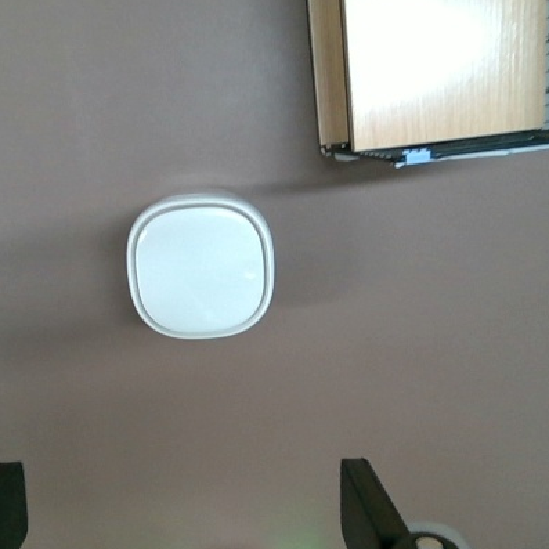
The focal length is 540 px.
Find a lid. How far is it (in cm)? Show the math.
Location: (199, 264)
Edge pixels: (126, 267), (274, 267)
Size in the image = 274 - 126 = 148 px
True size ≈ 13.4 cm
Distance from the camera = focal length · true size / size in the image = 540 · 13.4 / 148 = 48.9 cm
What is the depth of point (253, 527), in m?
0.71
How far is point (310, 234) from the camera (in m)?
0.61
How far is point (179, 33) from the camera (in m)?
0.56
